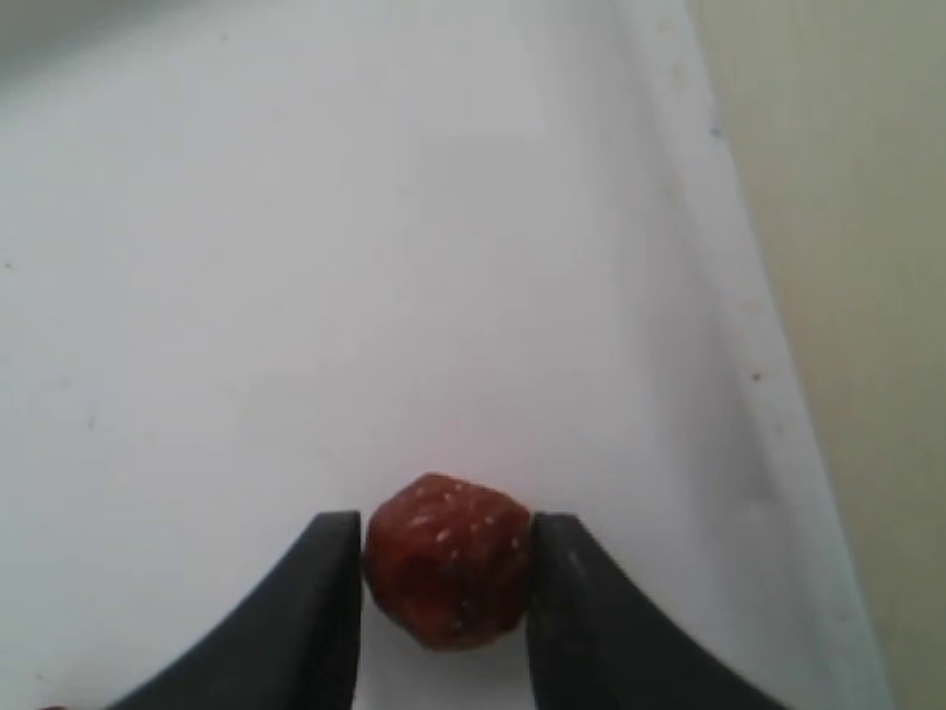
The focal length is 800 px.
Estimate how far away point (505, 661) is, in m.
0.136
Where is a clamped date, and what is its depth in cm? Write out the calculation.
Pixel: (450, 566)
Endpoints: (438, 650), (455, 477)
Span in pixels = √((455 - 438)² + (650 - 477)²) = 174 px
Physical span ≈ 2.4 cm
Depth = focal length · physical span / span in pixels = 800 · 2.4 / 174 = 11.0 cm
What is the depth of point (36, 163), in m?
0.131
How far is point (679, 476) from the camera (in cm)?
12.4
